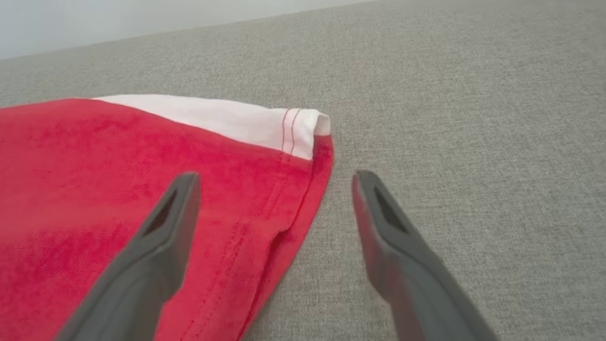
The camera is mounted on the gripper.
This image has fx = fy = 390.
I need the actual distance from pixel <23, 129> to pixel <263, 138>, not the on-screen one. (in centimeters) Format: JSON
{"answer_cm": 14.7}
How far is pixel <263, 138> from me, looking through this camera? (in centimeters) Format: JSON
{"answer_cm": 18.6}
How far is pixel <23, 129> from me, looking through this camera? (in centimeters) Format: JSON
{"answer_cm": 21.6}
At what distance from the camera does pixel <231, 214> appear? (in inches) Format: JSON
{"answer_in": 6.9}
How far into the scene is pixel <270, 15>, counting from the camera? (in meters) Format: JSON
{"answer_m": 0.503}
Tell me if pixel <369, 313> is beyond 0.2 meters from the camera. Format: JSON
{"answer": false}
